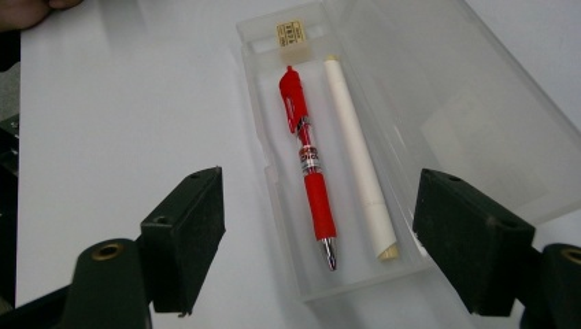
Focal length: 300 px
I'm wondering whether the small pale eraser is less wide than 8 millimetres. True or false? false
closer one? the small pale eraser / the red pen the red pen
Judging from the image, how far is the small pale eraser located at column 292, row 33 from the red pen located at column 311, row 165? A rough figure will do. 116 millimetres
